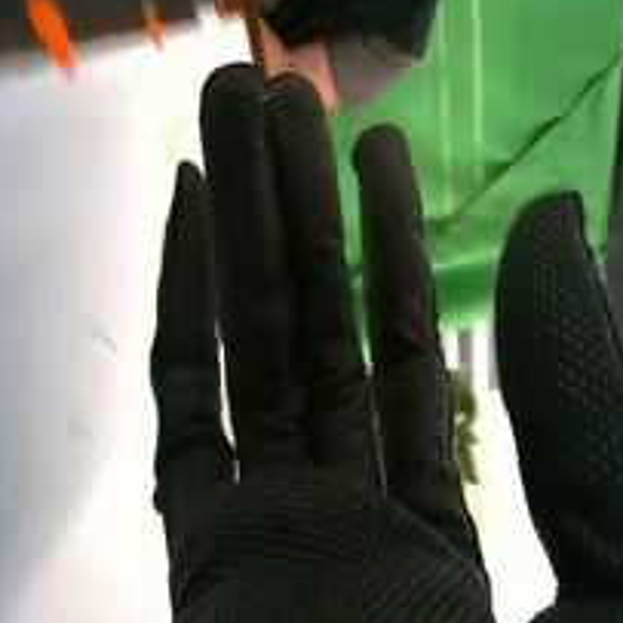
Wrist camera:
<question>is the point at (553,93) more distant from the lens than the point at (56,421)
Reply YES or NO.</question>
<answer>YES</answer>
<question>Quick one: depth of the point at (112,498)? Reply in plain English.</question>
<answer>It's roughly 7.1 inches from the lens.</answer>
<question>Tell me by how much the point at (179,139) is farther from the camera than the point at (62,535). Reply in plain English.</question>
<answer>The point at (179,139) is 4.3 inches farther back.</answer>
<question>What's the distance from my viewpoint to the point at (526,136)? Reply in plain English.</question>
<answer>About 49.3 inches from the camera.</answer>
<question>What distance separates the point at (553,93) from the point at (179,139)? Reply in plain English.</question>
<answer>roughly 54.4 inches</answer>
